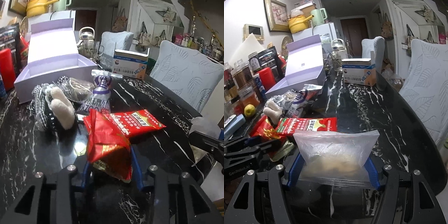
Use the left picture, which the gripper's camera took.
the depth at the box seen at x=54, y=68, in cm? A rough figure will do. 39 cm
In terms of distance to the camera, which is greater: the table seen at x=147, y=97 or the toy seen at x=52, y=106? the table
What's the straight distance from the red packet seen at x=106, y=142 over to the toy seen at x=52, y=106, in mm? 85 mm
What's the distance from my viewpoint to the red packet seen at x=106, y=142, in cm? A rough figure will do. 9 cm
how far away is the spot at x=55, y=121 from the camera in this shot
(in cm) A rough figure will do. 15 cm
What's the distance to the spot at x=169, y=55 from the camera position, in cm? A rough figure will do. 55 cm
